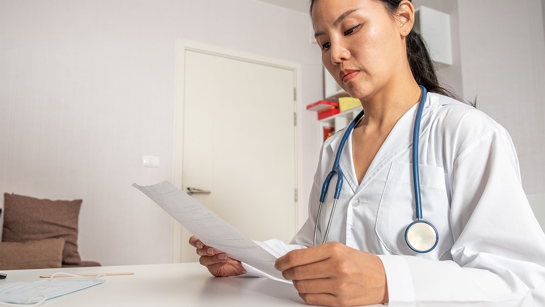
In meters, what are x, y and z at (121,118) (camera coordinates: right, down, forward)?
(-1.14, -0.27, 3.21)

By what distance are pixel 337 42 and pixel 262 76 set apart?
9.67 feet

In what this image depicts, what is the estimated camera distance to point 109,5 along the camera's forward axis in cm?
329

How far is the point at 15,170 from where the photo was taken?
283 centimetres

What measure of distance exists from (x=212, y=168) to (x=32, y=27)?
5.39ft

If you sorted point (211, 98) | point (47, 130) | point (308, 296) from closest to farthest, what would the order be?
1. point (308, 296)
2. point (47, 130)
3. point (211, 98)

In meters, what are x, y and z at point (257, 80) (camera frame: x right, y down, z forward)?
(-0.14, -0.65, 3.83)

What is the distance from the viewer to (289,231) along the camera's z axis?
3.79 meters

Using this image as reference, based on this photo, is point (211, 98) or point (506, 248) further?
point (211, 98)

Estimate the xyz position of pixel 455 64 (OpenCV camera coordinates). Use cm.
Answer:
(124, -60, 289)

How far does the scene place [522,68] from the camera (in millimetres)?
2520

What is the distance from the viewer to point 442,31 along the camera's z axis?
295 cm

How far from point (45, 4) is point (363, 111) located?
2853 mm

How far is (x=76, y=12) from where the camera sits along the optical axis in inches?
124

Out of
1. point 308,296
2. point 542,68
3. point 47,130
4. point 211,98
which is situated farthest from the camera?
point 211,98

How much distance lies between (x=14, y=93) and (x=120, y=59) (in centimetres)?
77

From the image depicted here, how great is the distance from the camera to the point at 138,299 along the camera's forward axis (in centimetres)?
65

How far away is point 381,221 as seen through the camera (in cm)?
86

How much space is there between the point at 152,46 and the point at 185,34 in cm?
31

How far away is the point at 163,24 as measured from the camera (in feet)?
11.4

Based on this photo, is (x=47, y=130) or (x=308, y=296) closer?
(x=308, y=296)

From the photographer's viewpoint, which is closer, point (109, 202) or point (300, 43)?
point (109, 202)

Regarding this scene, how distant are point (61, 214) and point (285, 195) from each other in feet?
6.08
